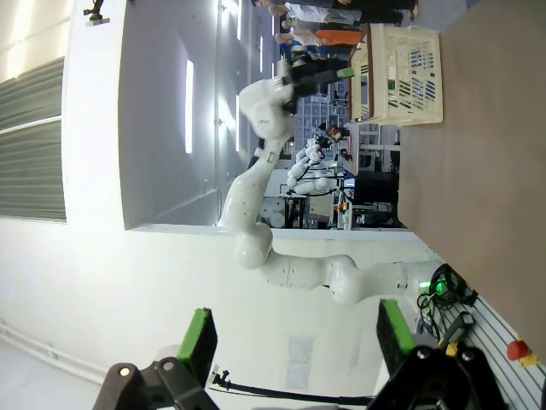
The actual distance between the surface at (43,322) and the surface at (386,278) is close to 268 cm.
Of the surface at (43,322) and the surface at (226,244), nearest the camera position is the surface at (226,244).
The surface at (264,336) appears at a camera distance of 162 cm.
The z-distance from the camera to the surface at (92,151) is 179 cm.
